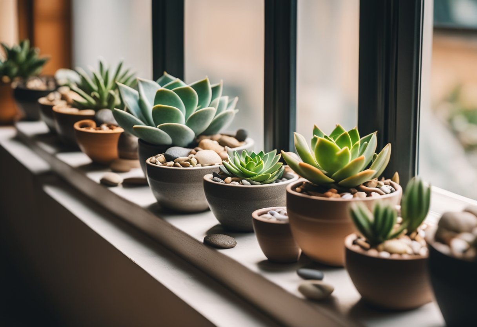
The distance between the camera and the gray pebble located at (220, 241) comes out to 930 millimeters.
From where the picture was taken, the terracotta pot located at (324, 223) is about 834 millimeters away.
The range from the camera to the pale green succulent rosette located at (174, 110) is 1054 millimeters.
Weighing the gray ceramic pot located at (243, 201) against pixel (189, 76) for camera distance, the nearer is the gray ceramic pot located at (243, 201).
Comparing pixel (47, 184) and the decorative pebble located at (315, 289), the more distant object is pixel (47, 184).
Pixel (235, 193) lies at roughly 938 millimeters from the camera.
Pixel (341, 173) appears at a camera distance of 847 millimeters.
